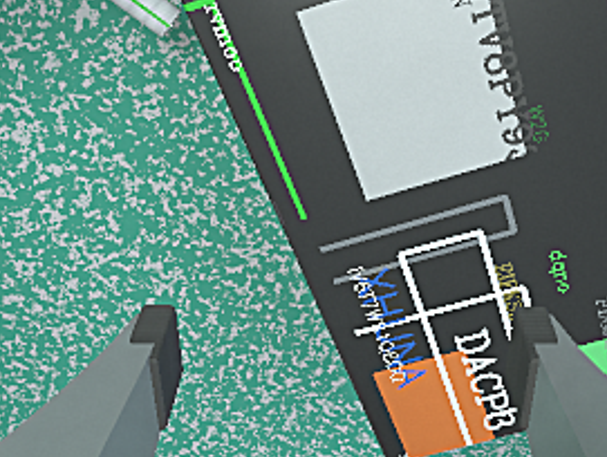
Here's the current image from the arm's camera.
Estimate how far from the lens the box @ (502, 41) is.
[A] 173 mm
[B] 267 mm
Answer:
A
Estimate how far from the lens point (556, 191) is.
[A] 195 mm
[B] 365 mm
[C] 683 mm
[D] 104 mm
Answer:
A
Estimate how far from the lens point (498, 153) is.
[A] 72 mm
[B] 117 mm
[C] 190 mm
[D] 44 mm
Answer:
C
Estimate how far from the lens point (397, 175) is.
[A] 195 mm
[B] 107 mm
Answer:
A
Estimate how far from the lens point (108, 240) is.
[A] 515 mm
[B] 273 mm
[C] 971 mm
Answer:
B
